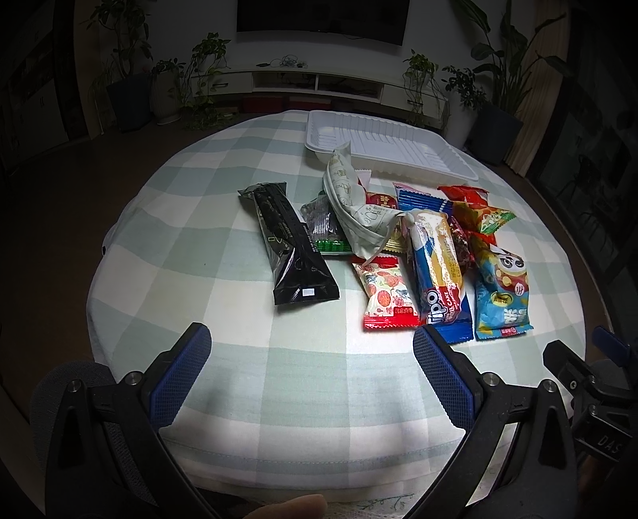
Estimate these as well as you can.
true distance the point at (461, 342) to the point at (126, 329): 270mm
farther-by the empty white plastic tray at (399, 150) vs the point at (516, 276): 228mm
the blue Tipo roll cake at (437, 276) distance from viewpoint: 179mm
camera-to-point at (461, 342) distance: 173mm
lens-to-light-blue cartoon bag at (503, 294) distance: 175mm
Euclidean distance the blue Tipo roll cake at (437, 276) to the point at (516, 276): 94mm
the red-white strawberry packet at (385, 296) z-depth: 181mm
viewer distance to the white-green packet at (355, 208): 204mm
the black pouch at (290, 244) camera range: 194mm
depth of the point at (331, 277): 192mm
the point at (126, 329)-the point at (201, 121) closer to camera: The point at (126, 329)
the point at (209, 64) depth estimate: 1365mm
